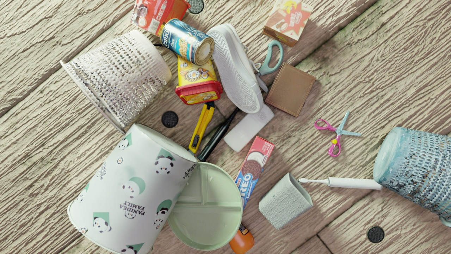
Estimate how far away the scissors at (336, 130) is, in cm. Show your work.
Edge pixels: (318, 119), (337, 156)
Physical span across the line of sight ≈ 11.3 cm
Span in the image = √((337 - 318)² + (156 - 119)²) = 42 px
Focal length ≈ 320 px
Depth = focal length × physical span / span in the image = 320 × 11.3 / 42 = 86.1 cm
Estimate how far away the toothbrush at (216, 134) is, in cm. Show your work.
Edge pixels: (238, 108), (199, 161)
Physical span across the line of sight ≈ 17.8 cm
Span in the image = √((238 - 199)² + (161 - 108)²) = 66 px
Depth = focal length × physical span / span in the image = 320 × 17.8 / 66 = 86.3 cm
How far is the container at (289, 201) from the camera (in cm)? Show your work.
Edge pixels: (267, 219), (302, 186)
Physical span across the line of sight ≈ 12.7 cm
Span in the image = √((302 - 267)² + (219 - 186)²) = 48 px
Depth = focal length × physical span / span in the image = 320 × 12.7 / 48 = 84.7 cm
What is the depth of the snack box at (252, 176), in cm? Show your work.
Edge pixels: (273, 144), (242, 207)
Physical span across the line of sight ≈ 18.7 cm
Span in the image = √((273 - 242)² + (207 - 144)²) = 70 px
Depth = focal length × physical span / span in the image = 320 × 18.7 / 70 = 85.5 cm
